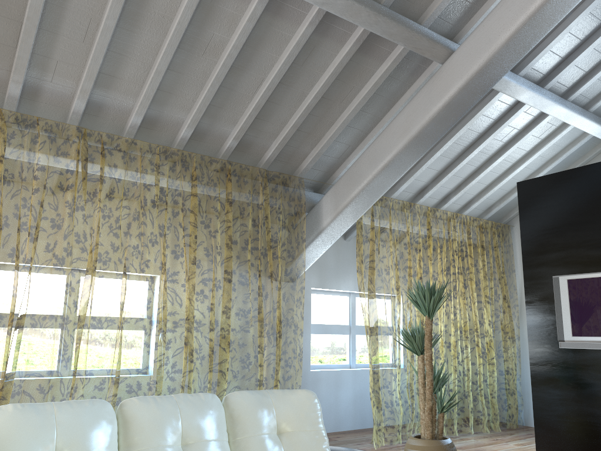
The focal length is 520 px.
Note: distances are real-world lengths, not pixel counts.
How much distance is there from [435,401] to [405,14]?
123 inches

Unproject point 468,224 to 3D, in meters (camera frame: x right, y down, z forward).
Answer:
(6.13, -0.05, 19.05)

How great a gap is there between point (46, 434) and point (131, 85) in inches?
109

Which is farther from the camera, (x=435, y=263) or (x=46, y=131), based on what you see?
(x=435, y=263)

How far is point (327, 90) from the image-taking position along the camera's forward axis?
4.43m

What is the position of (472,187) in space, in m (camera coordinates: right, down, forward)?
(2.07, -0.46, 6.26)

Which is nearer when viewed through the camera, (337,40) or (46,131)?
(337,40)

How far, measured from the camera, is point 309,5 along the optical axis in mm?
3717

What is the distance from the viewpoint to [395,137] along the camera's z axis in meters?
4.44

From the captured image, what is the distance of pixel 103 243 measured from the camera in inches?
369

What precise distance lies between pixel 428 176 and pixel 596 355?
244 cm

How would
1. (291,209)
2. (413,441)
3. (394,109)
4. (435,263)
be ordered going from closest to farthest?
1. (413,441)
2. (394,109)
3. (291,209)
4. (435,263)

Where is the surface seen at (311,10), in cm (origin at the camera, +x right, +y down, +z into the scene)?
(8, -155, 374)

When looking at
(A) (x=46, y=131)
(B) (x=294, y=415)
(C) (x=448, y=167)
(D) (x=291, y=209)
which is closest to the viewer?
(B) (x=294, y=415)

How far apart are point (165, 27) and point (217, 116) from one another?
36.4 inches

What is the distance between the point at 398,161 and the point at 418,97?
0.56 meters

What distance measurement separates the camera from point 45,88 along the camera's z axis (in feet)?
12.3

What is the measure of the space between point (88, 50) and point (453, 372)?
1543 cm

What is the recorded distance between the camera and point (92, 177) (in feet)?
31.6

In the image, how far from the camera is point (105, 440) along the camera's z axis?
194 cm

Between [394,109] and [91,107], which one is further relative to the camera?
[394,109]

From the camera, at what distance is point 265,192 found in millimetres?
15568

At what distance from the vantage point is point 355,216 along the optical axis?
5.08 meters
